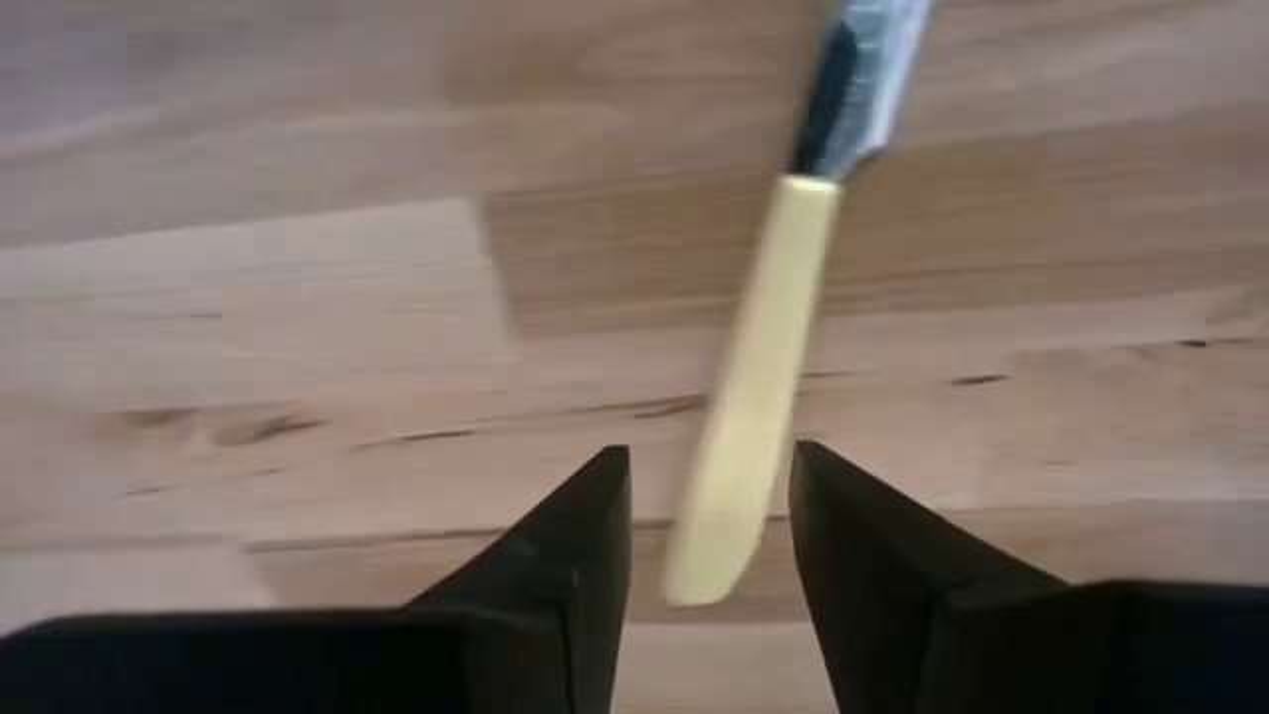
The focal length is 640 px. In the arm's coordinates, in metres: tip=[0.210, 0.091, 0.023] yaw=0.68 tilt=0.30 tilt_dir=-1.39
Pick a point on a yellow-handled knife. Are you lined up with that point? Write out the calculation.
Yellow-handled knife: at (744, 397)
Going straight down, the gripper lands at: (717, 354)
Error right in the picture ≈ 0.007 m
Error up in the picture ≈ -0.007 m
Picture right, in the arm's axes = (cos(yaw), sin(yaw)) = (cos(0.68), sin(0.68)) = (0.778, 0.629)
Picture up, in the arm's axes = (-sin(yaw), cos(yaw)) = (-0.629, 0.778)
Move = error right · picture right + error up · picture up = 0.007 · (0.778, 0.629) + (-0.007) · (-0.629, 0.778) = (0.010, -0.001) m
Goal = tip + move = (0.210, 0.091) + (0.010, -0.001) = (0.220, 0.090) m
Distance to move = √(0.010² + (-0.001)²) = 0.010 m
Lined up (within 0.02 m)? 0.010 < 0.02, so yes
